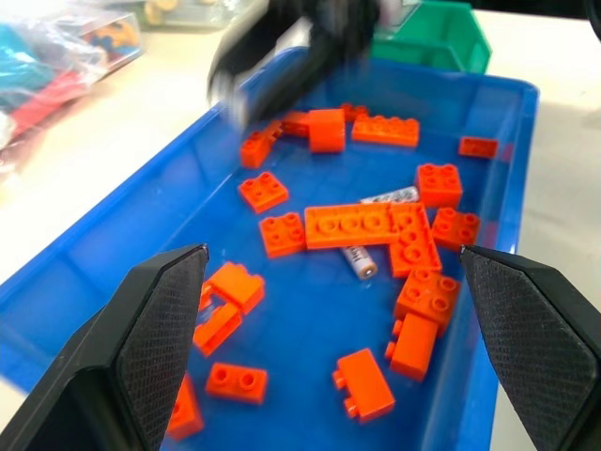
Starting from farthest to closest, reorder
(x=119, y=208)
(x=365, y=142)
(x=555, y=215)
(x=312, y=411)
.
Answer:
1. (x=365, y=142)
2. (x=555, y=215)
3. (x=119, y=208)
4. (x=312, y=411)

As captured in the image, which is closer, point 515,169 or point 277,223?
point 515,169

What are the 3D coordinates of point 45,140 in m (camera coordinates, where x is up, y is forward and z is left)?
(0.094, 0.396, 0.275)

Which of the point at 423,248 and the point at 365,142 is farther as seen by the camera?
the point at 365,142

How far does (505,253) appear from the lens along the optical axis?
9.1 cm

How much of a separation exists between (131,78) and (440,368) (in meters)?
0.51

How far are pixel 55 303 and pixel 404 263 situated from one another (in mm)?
206

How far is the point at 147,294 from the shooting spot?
0.07m

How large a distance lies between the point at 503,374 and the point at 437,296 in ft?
0.44

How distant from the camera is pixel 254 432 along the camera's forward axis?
0.592 feet

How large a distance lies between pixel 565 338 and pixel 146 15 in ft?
2.29

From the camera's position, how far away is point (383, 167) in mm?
315

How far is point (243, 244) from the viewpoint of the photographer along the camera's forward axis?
0.26 meters

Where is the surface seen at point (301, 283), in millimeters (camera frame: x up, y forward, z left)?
(-36, 241, -1)

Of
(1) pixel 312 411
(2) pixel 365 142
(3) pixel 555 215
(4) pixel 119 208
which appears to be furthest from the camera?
(2) pixel 365 142

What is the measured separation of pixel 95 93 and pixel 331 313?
1.436 feet

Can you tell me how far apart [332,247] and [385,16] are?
0.15 m

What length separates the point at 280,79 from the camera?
224mm

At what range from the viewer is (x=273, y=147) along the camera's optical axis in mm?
342

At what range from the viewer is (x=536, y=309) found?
0.07 metres

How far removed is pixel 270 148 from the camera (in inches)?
13.36

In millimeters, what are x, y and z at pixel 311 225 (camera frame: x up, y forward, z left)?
(1, 255, -7)

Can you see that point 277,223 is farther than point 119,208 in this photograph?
Yes
